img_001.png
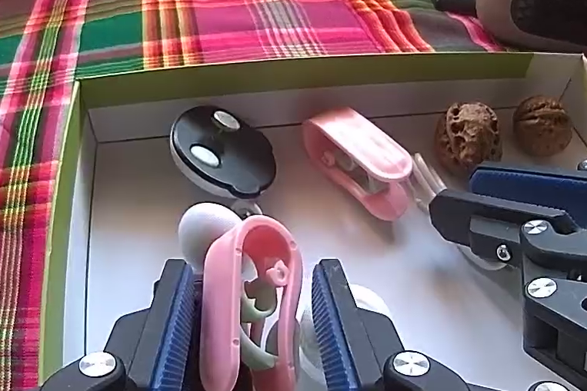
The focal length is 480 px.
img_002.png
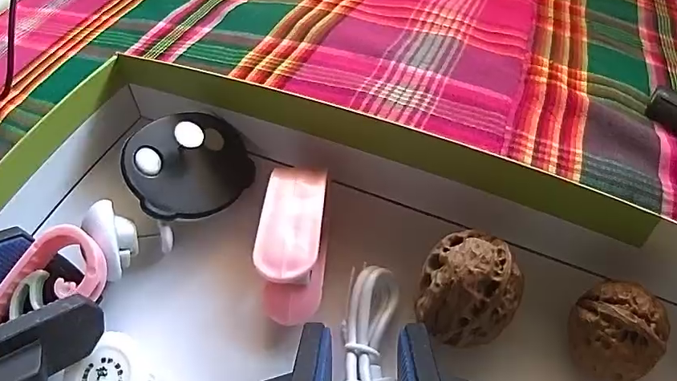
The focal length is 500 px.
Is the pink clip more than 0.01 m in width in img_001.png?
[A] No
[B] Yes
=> [B] Yes
